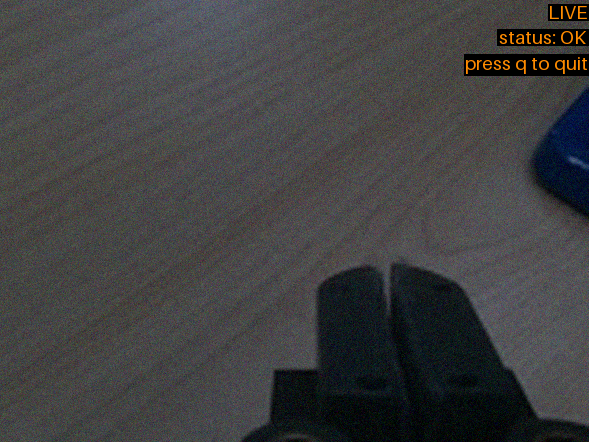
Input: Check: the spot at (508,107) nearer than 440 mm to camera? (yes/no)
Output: Yes.
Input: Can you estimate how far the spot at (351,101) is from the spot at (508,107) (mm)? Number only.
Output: 41
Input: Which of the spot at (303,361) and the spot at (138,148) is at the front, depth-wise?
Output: spot at (303,361)
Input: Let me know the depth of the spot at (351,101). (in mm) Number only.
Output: 195
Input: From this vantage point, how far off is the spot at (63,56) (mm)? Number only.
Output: 202
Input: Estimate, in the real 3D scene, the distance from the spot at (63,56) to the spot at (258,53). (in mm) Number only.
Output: 52
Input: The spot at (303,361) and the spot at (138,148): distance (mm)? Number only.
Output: 69
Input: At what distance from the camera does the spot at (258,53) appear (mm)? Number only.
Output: 205
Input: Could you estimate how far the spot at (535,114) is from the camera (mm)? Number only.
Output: 194
